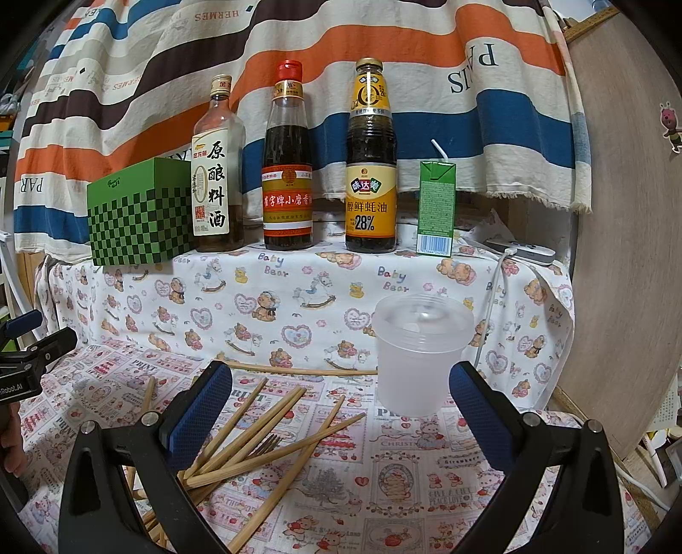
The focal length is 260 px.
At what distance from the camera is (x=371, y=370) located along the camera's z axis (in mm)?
311

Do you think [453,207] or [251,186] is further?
[251,186]

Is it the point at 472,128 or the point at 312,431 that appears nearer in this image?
the point at 312,431

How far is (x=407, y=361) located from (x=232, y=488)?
0.589 ft

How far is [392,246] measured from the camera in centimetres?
29.4

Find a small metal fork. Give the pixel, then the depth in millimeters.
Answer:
(269, 442), 200 millimeters

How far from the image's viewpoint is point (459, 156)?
0.950 ft

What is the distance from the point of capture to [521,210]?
1.107 feet

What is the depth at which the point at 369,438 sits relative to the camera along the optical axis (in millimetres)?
210

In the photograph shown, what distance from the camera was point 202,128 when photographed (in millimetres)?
262

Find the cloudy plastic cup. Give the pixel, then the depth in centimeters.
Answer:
(419, 357), 20.1 centimeters

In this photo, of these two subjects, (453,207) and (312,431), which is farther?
(453,207)

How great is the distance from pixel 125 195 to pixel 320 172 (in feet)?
0.888

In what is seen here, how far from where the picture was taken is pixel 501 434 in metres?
0.060

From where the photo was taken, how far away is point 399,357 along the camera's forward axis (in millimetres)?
212

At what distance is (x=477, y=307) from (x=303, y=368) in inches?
8.97

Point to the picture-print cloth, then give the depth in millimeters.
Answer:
(405, 477), 163 millimeters

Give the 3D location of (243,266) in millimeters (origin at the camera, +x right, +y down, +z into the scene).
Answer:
(-112, -23, 284)

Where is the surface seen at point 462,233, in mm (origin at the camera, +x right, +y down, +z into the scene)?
(179, -80, 354)

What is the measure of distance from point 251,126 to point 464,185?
0.295 m
